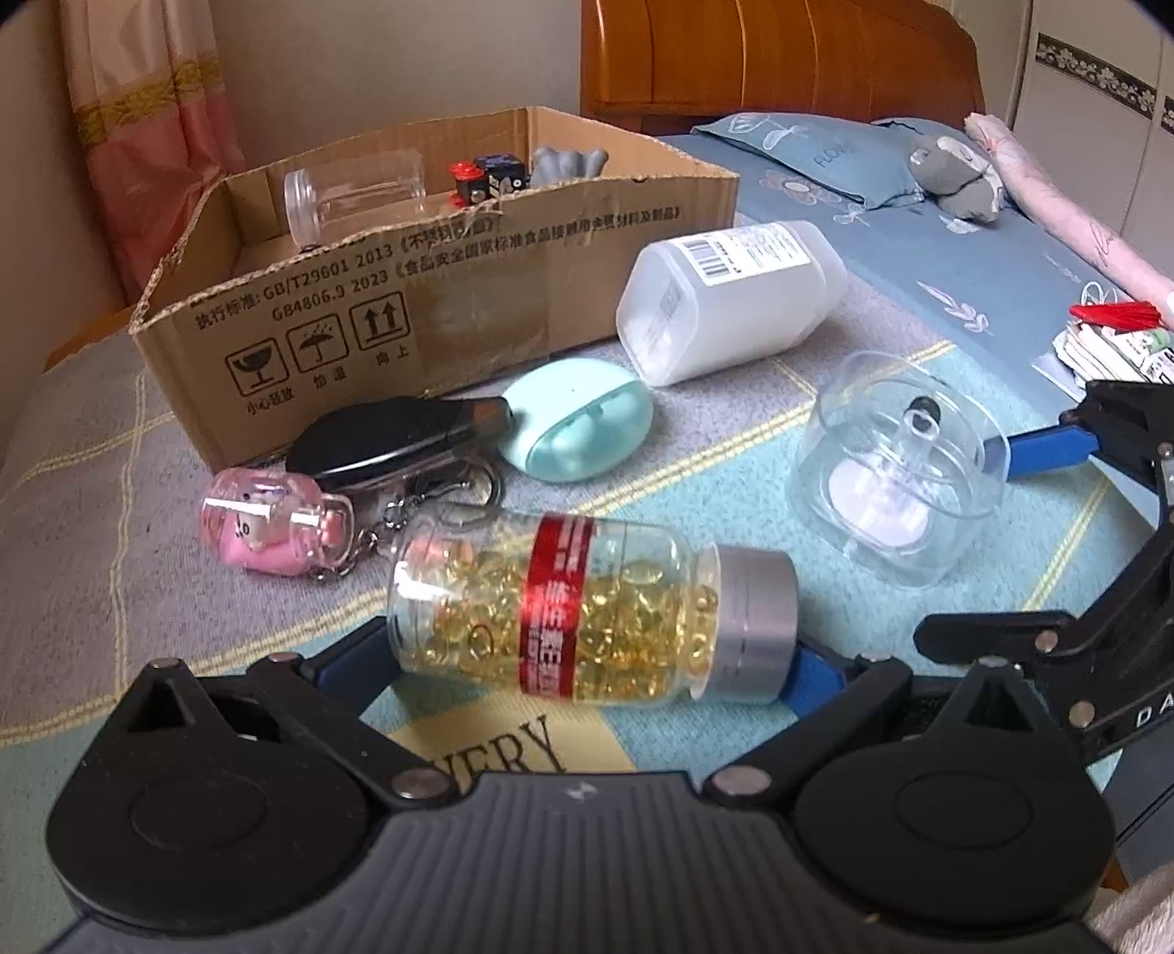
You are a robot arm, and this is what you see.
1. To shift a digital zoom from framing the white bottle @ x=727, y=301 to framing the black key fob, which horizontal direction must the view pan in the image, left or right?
left
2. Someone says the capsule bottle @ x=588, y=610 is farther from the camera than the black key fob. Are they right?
no
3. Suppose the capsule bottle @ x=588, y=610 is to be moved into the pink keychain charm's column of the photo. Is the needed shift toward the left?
yes
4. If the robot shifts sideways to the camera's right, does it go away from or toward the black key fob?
away from
